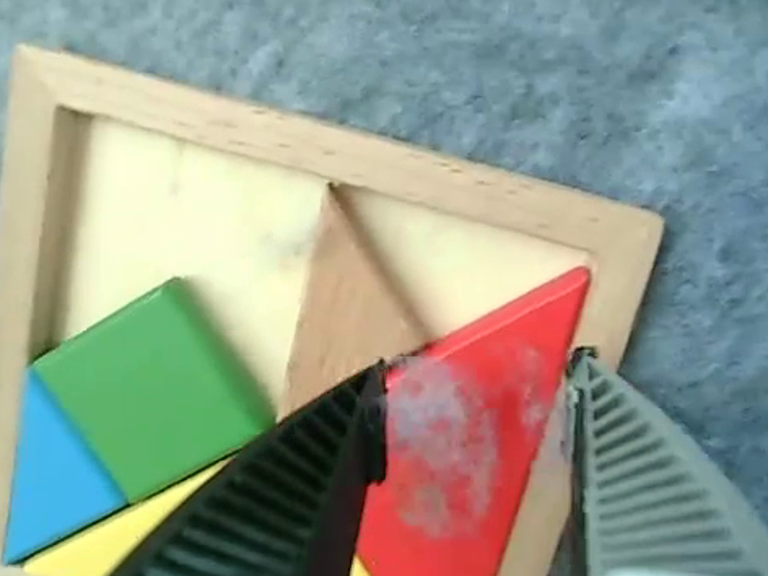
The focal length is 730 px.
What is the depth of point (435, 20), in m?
0.13
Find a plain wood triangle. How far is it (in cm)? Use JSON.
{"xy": [357, 322], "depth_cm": 14.2}
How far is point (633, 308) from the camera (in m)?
0.13
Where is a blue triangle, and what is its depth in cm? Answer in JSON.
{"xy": [64, 490], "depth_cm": 15.4}
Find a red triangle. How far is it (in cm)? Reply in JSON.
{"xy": [469, 404], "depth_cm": 13.8}
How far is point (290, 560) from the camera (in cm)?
8.7
